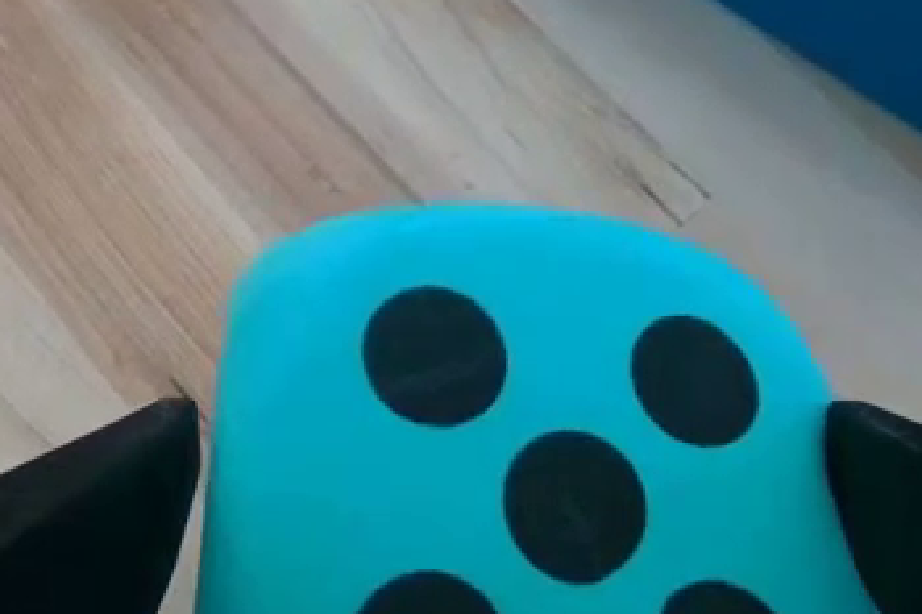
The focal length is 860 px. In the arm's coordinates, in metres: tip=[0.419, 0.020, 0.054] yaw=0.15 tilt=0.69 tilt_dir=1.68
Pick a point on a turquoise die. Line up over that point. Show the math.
Turquoise die: at (528, 573)
Spot straight below the gripper: (515, 433)
Gap right in the picture: about -0.002 m
Gap up in the picture: about -0.017 m
Picture right, in the arm's axes = (cos(yaw), sin(yaw)) = (cos(0.15), sin(0.15)) = (0.989, 0.149)
Picture up, in the arm's axes = (-sin(yaw), cos(yaw)) = (-0.149, 0.989)
Move = gap right * picture right + gap up * picture up = -0.002 * (0.989, 0.149) + (-0.017) * (-0.149, 0.989) = (0.001, -0.017) m
New position = tip + move = (0.419, 0.020) + (0.001, -0.017) = (0.420, 0.003) m
Distance to move = sqrt(0.001^2 + (-0.017)^2) = 0.017 m
Lined up before moving (within 0.02 m)? 0.017 < 0.02, so yes
